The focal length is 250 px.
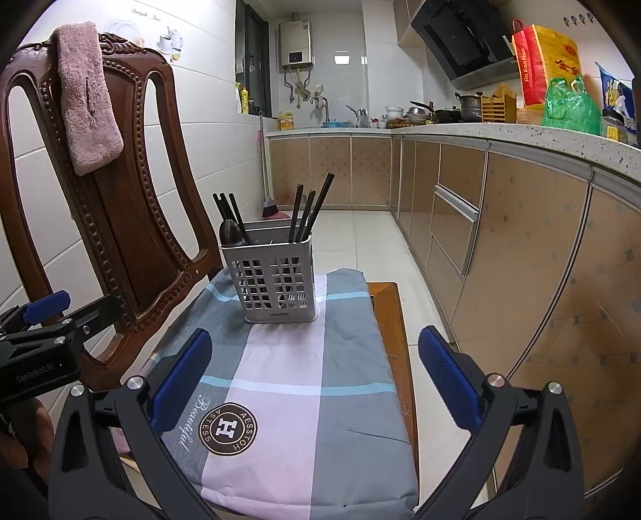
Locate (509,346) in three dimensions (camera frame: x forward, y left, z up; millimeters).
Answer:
(455, -484, -217)

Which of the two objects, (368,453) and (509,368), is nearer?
(368,453)

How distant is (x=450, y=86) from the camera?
1.49 metres

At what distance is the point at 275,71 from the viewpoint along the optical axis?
7.001 ft

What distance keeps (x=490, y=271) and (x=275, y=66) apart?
2.84m

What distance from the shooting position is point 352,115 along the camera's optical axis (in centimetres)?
227.3

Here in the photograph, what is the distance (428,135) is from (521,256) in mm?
874

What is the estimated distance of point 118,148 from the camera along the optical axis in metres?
0.24

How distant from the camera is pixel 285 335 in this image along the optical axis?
401 mm

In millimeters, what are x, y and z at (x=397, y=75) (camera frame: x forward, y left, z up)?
(1768, -759, 1763)

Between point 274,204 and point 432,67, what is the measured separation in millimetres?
1986

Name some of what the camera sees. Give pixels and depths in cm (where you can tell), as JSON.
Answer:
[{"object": "grey perforated utensil caddy", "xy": [277, 278], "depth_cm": 39.2}, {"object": "dark spoon", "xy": [231, 233], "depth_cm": 36.5}, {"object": "checked cushion", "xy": [305, 384], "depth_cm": 30.9}, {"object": "pink towel", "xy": [88, 96]}, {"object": "crowded counter", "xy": [521, 132]}]

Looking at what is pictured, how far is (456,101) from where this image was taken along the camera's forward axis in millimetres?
1483

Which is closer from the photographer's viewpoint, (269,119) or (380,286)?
(380,286)

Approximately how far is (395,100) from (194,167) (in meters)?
1.91

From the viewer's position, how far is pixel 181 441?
0.22 metres

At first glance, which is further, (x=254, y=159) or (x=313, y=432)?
(x=254, y=159)

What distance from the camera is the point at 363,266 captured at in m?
1.43
